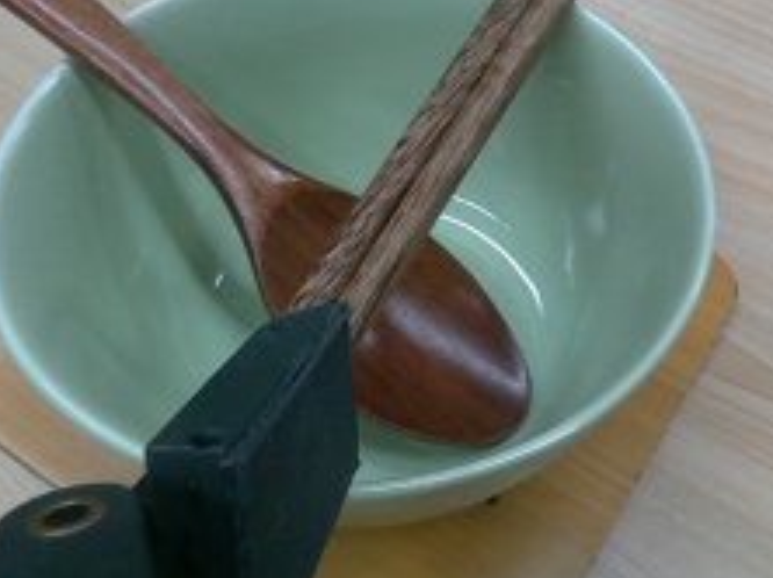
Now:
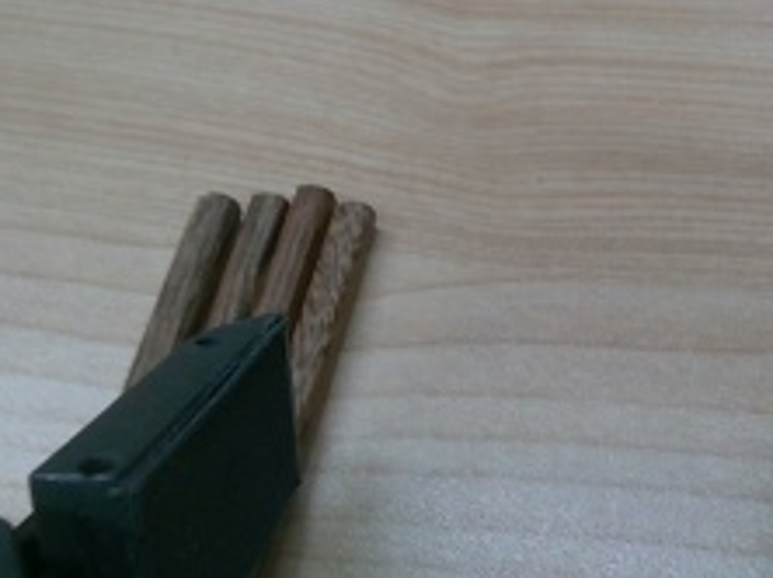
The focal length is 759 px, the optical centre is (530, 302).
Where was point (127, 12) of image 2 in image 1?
out of view
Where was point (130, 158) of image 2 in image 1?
out of view
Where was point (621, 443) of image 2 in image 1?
out of view
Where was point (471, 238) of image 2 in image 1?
out of view
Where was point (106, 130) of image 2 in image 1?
out of view
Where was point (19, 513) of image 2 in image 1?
on the gripper
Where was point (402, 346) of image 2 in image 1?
out of view
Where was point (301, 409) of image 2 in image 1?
on the gripper
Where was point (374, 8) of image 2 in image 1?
out of view
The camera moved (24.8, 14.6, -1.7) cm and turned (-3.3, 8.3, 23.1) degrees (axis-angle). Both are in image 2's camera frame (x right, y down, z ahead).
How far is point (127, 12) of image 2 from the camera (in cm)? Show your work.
In image 1: out of view, so can't triangulate
Depth by eye ≈ 16.2 cm
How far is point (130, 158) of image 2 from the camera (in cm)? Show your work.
In image 1: out of view, so can't triangulate
Depth by eye ≈ 14.1 cm
